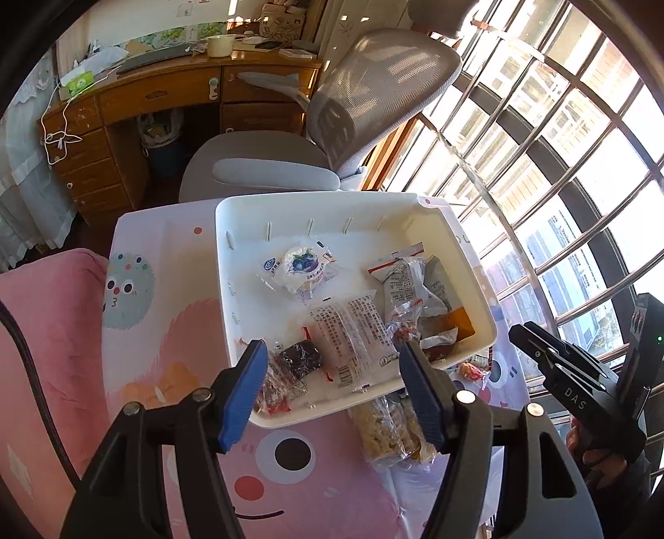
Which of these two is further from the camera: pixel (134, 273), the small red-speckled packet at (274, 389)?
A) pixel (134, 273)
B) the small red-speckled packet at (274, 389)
A)
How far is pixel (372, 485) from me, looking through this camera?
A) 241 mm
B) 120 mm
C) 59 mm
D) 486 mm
A)
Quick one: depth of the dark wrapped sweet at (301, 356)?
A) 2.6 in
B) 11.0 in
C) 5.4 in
B)
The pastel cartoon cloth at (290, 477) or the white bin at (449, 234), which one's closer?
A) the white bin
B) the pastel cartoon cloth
B)
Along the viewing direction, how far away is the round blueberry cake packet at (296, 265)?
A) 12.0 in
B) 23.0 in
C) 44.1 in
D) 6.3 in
A)
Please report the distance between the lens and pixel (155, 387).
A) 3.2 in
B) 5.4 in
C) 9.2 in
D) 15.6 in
C)
